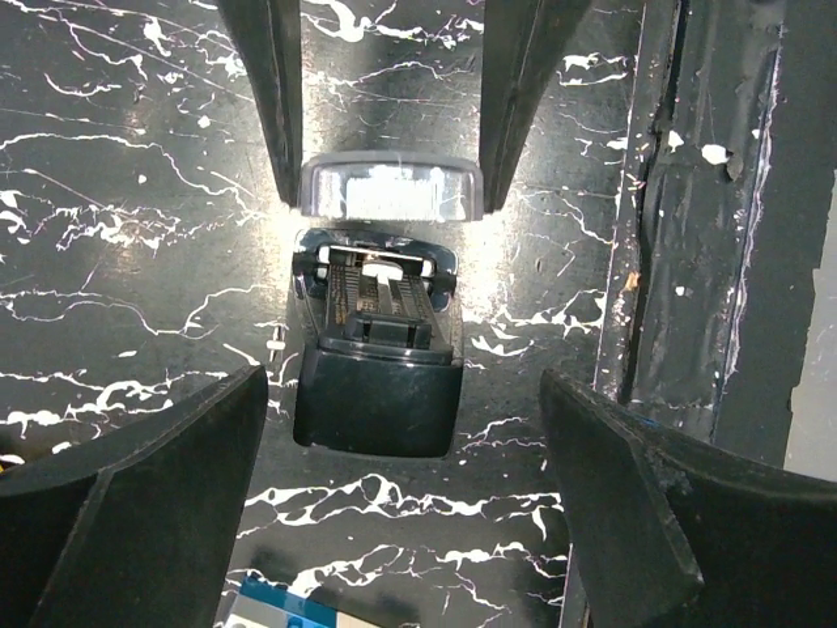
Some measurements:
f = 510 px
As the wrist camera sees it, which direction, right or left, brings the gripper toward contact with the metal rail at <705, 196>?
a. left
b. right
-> b. right
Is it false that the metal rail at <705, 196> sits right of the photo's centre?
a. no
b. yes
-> a. no
